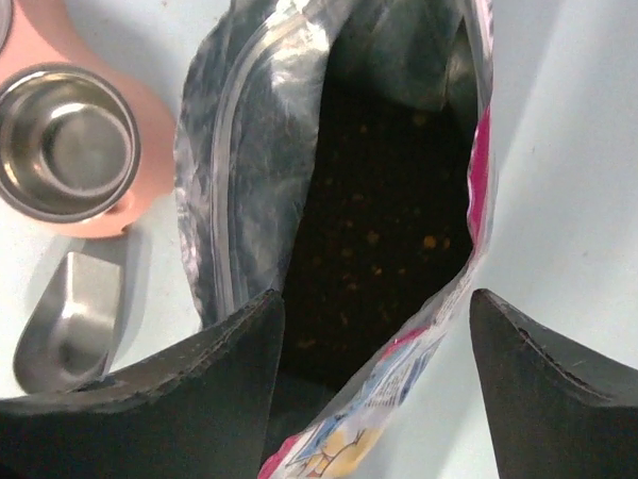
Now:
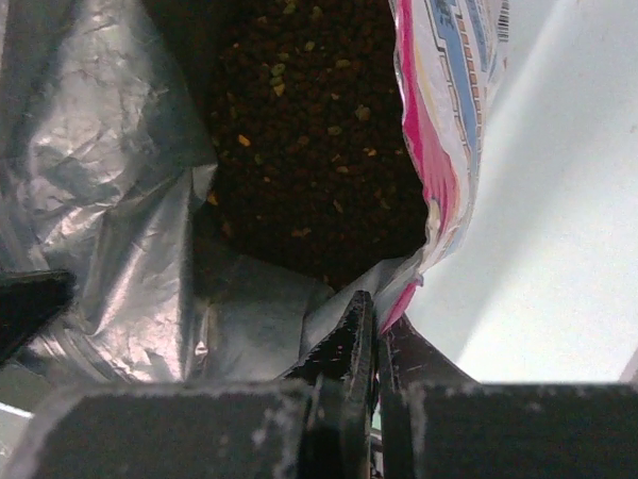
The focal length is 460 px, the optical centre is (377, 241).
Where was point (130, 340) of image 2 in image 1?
hidden
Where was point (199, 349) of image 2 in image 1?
hidden
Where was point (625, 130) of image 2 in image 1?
[579, 255]
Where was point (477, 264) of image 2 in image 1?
[457, 375]
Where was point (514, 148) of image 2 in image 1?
[487, 268]
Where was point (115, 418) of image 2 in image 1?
on the gripper
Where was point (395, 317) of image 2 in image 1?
on the gripper
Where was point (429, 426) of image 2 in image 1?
on the gripper
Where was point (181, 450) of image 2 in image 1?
on the gripper
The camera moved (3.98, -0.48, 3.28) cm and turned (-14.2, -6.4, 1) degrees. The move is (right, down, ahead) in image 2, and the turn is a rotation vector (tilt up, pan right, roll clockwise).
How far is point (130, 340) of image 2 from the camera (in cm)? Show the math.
Same point in image 1: hidden, so can't triangulate
Depth by eye ≈ 18.3 cm
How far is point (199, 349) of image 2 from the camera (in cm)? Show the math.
Same point in image 1: hidden, so can't triangulate
Depth by eye ≈ 19.6 cm
